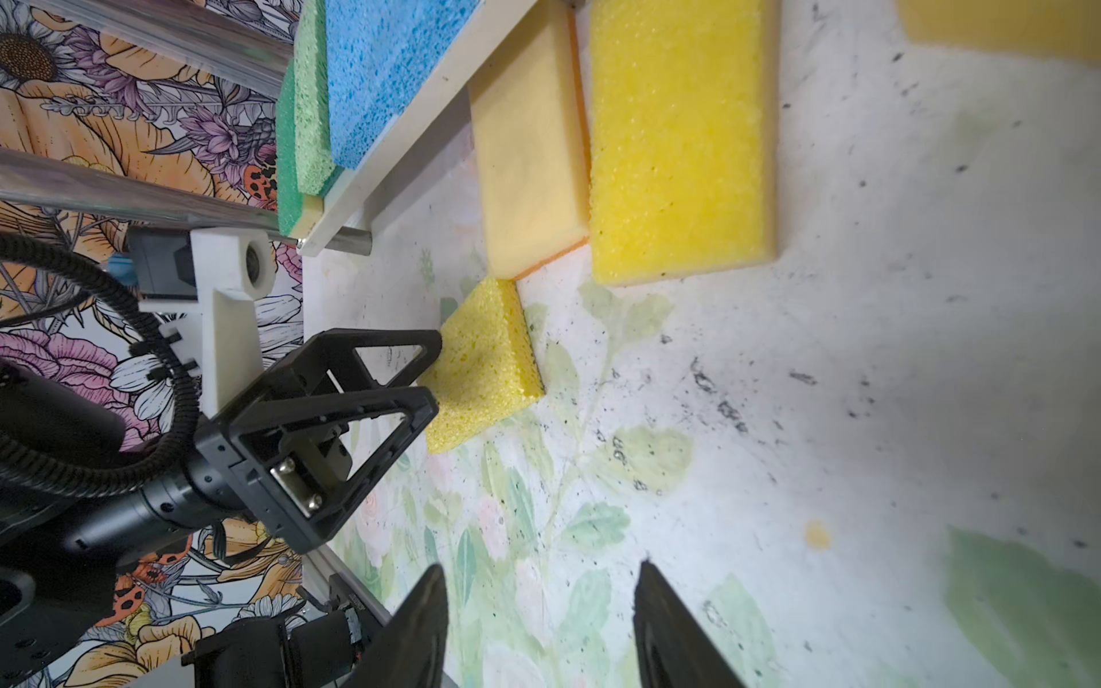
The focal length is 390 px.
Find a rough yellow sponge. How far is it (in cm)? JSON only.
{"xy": [686, 58], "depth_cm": 13.5}
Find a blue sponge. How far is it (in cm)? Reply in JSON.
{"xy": [387, 39], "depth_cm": 17.5}
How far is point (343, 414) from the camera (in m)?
0.176
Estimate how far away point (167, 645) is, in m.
0.566
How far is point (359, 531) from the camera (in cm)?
45.4
